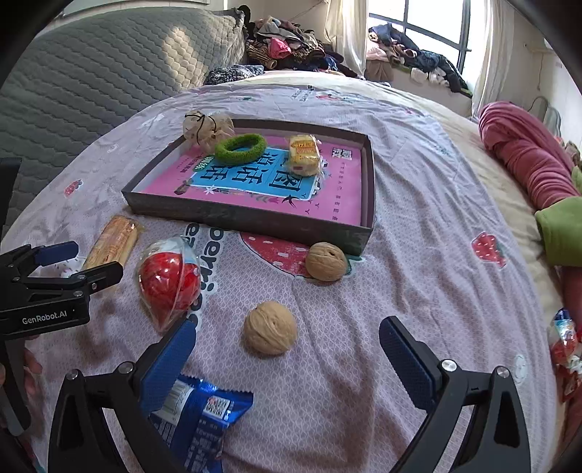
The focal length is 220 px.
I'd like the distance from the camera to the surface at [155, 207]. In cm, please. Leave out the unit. 22.5
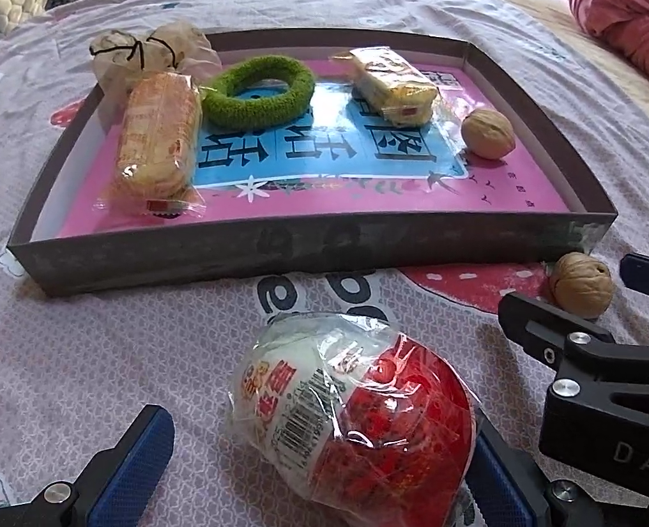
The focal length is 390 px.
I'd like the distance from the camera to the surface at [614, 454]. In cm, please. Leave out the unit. 6.5
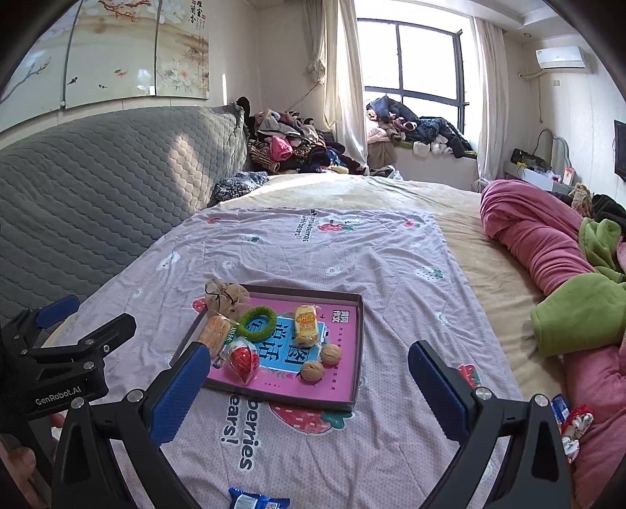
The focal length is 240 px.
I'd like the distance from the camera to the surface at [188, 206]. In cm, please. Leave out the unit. 102.3
